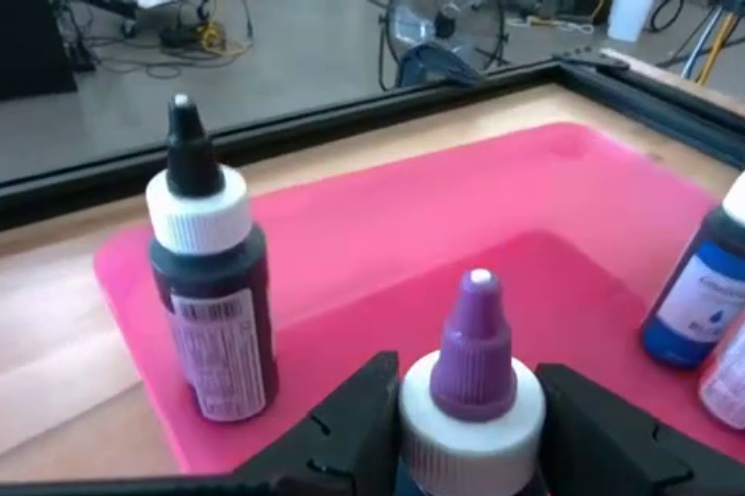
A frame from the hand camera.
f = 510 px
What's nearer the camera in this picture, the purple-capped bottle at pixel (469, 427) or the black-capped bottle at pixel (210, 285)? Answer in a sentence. The purple-capped bottle is closer to the camera.
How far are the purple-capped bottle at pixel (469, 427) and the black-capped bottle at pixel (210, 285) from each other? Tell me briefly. ~9.8 cm
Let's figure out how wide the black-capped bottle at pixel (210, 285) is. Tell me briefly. 3.3 cm, roughly.
